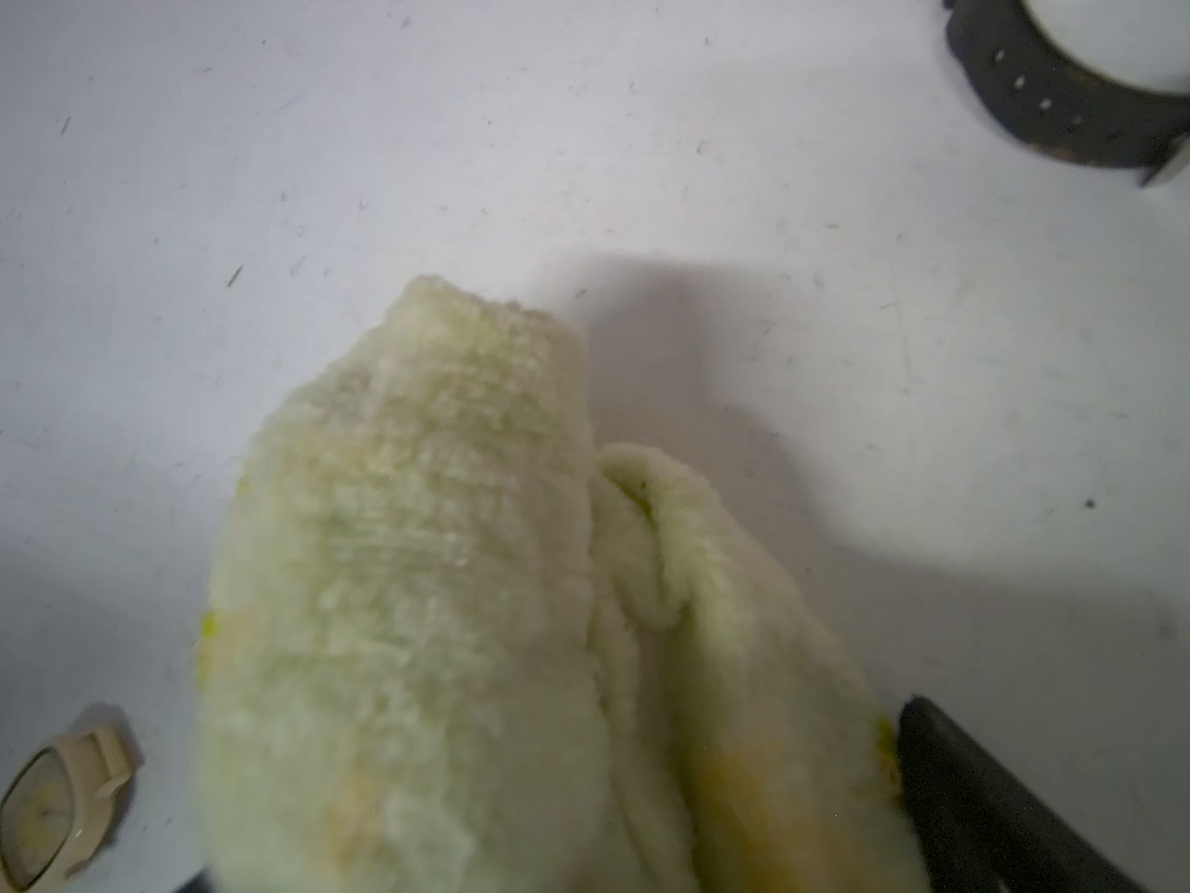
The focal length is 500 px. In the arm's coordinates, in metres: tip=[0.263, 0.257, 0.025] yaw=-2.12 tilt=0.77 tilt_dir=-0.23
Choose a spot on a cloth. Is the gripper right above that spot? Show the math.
Cloth: at (413, 683)
Where the gripper would land: (682, 709)
Error right in the image ≈ -0.010 m
Error up in the image ≈ 0.015 m
Image right, in the arm's axes = (cos(yaw), sin(yaw)) = (cos(-2.12), sin(-2.12)) = (-0.522, -0.853)
Image up, in the arm's axes = (-sin(yaw), cos(yaw)) = (0.853, -0.522)
Move = error right × image right + error up × image up = -0.010 × (-0.522, -0.853) + 0.015 × (0.853, -0.522) = (0.018, 0.001) m
Target = tip + move = (0.263, 0.257) + (0.018, 0.001) = (0.281, 0.258) m
Length of the move = √(0.018² + 0.001²) = 0.018 m
Lined up (within 0.02 m)? 0.018 < 0.02, so yes
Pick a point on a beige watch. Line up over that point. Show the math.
Beige watch: at (81, 792)
Where the gripper would land: (682, 709)
Error right in the image ≈ -0.167 m
Error up in the image ≈ -0.030 m
Image right, in the arm's axes = (cos(yaw), sin(yaw)) = (cos(-2.12), sin(-2.12)) = (-0.522, -0.853)
Image up, in the arm's axes = (-sin(yaw), cos(yaw)) = (0.853, -0.522)
Move = error right × image right + error up × image up = -0.167 × (-0.522, -0.853) + (-0.030) × (0.853, -0.522) = (0.062, 0.158) m
Target = tip + move = (0.263, 0.257) + (0.062, 0.158) = (0.325, 0.415) m
Length of the move = √(0.062² + 0.158²) = 0.170 m
Already lined up (within 0.02 m)? 0.170 ≥ 0.02, so no
